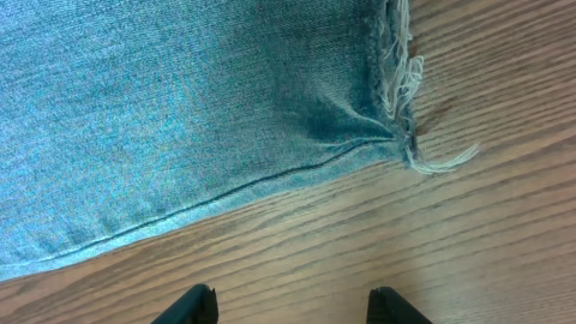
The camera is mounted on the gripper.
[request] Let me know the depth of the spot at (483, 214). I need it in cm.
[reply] 17.9 cm.
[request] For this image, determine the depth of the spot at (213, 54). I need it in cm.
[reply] 13.2 cm.
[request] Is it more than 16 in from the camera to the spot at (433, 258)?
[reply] Nope.
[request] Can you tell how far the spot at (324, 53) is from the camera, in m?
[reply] 0.131 m.
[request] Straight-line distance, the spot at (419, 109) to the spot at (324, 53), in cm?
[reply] 4.4 cm.
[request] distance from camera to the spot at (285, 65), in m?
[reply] 0.134 m.
